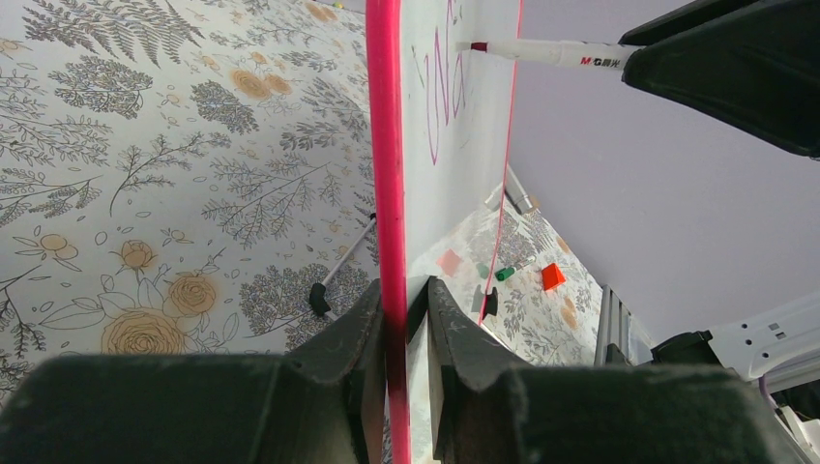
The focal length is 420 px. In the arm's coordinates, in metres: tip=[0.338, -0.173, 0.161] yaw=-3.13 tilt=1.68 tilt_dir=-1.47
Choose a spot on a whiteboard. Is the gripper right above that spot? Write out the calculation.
Whiteboard: at (442, 84)
Where the gripper would land: (405, 288)
Error right in the picture: about -0.031 m, after correcting for the viewing angle (in raw pixels, the point is right of the landing spot)
Error up in the picture: about 0.029 m
Picture right, in the arm's axes = (cos(yaw), sin(yaw)) = (cos(-3.13), sin(-3.13)) = (-1.000, -0.012)
Picture up, in the arm's axes = (-sin(yaw), cos(yaw)) = (0.012, -1.000)
Move = error right * picture right + error up * picture up = -0.031 * (-1.000, -0.012) + 0.029 * (0.012, -1.000) = (0.031, -0.029) m
Target = tip + move = (0.338, -0.173) + (0.031, -0.029) = (0.369, -0.202) m
Distance to move = sqrt(0.031^2 + (-0.029)^2) = 0.042 m
Lined up (within 0.02 m)? 0.042 >= 0.02, so no
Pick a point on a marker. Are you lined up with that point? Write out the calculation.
Marker: at (568, 53)
Where the gripper would land: (405, 288)
Error right in the picture: about 0.015 m
Error up in the picture: about 0.076 m
Picture right, in the arm's axes = (cos(yaw), sin(yaw)) = (cos(-3.13), sin(-3.13)) = (-1.000, -0.012)
Picture up, in the arm's axes = (-sin(yaw), cos(yaw)) = (0.012, -1.000)
Move = error right * picture right + error up * picture up = 0.015 * (-1.000, -0.012) + 0.076 * (0.012, -1.000) = (-0.014, -0.076) m
Target = tip + move = (0.338, -0.173) + (-0.014, -0.076) = (0.324, -0.249) m
Distance to move = sqrt((-0.014)^2 + (-0.076)^2) = 0.077 m
Lined up (within 0.02 m)? 0.077 >= 0.02, so no
